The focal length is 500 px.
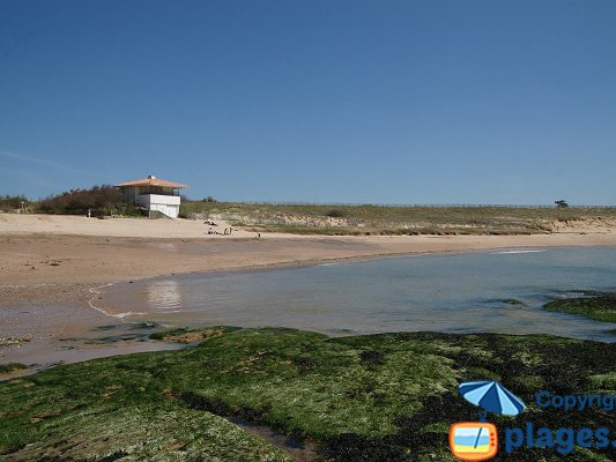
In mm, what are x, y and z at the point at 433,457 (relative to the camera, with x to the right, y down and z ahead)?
(1259, 2270, 5026)

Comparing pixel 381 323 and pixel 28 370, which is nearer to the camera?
pixel 28 370

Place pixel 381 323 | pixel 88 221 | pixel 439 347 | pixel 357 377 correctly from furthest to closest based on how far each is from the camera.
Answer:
pixel 88 221 → pixel 381 323 → pixel 439 347 → pixel 357 377

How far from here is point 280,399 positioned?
22.5 ft

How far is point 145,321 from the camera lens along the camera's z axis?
12731 millimetres

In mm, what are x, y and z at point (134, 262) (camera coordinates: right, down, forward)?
(-8203, 1506, 23806)

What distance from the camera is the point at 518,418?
5.98m

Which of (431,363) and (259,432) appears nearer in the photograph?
(259,432)

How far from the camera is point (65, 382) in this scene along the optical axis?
298 inches

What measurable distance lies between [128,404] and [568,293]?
1603 centimetres

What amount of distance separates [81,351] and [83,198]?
36509 millimetres

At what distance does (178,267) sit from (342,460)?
19.6 m

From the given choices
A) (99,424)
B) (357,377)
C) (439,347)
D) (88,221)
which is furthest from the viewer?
(88,221)

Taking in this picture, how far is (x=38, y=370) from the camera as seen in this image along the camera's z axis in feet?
28.0

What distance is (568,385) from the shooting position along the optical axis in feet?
23.2

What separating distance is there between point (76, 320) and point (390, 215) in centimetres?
5366

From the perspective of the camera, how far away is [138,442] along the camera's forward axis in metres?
5.47

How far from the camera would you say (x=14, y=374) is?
8333 mm

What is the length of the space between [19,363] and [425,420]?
7.08 meters

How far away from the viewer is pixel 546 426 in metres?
5.76

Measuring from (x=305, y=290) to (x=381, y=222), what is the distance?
38.6 metres

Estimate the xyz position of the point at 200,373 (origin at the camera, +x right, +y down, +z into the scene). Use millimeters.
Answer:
(-1715, 2278, 8025)

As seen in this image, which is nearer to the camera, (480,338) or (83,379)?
(83,379)
